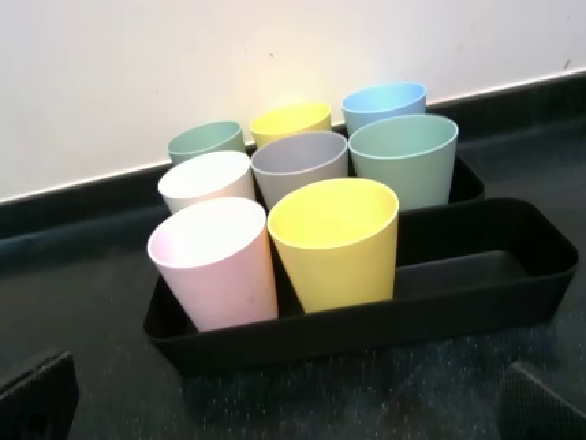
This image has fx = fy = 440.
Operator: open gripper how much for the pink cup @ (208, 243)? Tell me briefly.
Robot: Maybe 6.5 centimetres.
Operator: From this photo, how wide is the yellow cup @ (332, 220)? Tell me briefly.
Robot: About 6.6 centimetres.
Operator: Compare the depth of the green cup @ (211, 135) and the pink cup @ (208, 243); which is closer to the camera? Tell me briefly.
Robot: Going with the pink cup.
